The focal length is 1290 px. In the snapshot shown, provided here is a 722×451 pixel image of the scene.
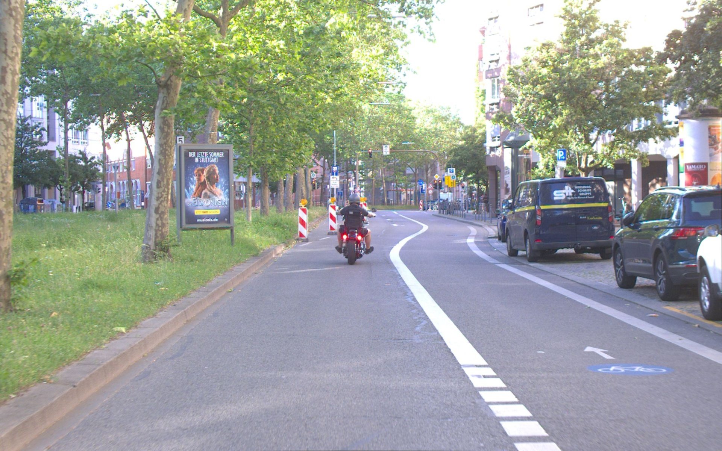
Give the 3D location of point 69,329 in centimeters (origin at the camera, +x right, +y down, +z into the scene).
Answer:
(-273, 102, 1218)

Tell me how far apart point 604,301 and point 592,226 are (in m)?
10.9

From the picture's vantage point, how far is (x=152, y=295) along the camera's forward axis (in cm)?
1565

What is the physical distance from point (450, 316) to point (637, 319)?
232 centimetres

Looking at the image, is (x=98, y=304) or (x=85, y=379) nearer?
(x=85, y=379)

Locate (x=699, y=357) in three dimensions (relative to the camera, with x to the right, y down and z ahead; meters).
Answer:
(3.23, 1.29, 12.21)

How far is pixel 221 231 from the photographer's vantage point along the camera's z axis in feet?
105

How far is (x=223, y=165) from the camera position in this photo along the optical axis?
1178 inches

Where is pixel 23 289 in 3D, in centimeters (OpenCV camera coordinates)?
(-350, 71, 1345)

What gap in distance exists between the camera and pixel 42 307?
13.6 meters

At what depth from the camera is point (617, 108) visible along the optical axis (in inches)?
1813

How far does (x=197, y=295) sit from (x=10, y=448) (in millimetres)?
10021

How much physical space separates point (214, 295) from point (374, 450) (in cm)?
992

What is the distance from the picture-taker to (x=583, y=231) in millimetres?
29195

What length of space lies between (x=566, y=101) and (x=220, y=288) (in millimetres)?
30482

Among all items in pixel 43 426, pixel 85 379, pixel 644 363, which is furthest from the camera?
pixel 644 363

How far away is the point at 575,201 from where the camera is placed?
29297 millimetres

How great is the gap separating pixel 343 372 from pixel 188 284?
288 inches

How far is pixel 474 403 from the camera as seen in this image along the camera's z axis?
943 centimetres

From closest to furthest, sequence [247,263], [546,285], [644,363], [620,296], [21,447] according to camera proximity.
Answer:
[21,447], [644,363], [620,296], [546,285], [247,263]

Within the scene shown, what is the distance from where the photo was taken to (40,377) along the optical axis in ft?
30.2

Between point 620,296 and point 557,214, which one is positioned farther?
point 557,214

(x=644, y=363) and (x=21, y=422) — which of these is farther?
(x=644, y=363)
